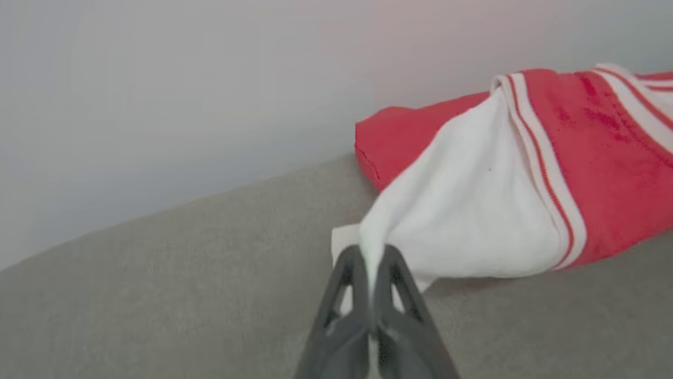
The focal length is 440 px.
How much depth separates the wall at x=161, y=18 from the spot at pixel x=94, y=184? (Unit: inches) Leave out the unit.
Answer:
4
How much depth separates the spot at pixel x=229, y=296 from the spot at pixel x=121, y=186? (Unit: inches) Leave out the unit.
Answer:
8
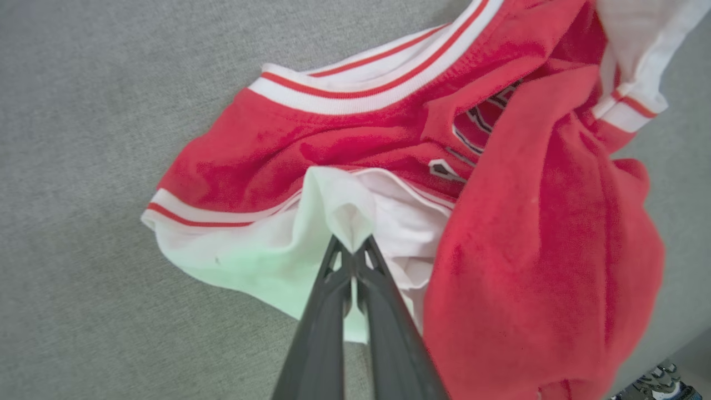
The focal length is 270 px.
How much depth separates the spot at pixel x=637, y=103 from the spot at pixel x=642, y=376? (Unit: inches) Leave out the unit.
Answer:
3
